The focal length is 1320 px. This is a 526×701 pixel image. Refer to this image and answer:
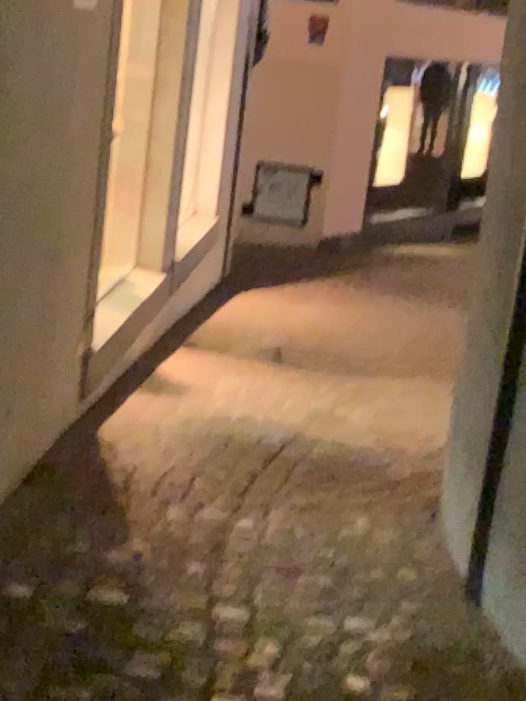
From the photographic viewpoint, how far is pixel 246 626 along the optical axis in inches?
137

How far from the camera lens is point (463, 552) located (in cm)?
389

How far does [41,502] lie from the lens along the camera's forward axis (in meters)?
4.31

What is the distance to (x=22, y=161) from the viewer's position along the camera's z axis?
12.6 feet

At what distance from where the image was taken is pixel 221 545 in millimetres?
4105

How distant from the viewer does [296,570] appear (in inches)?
156
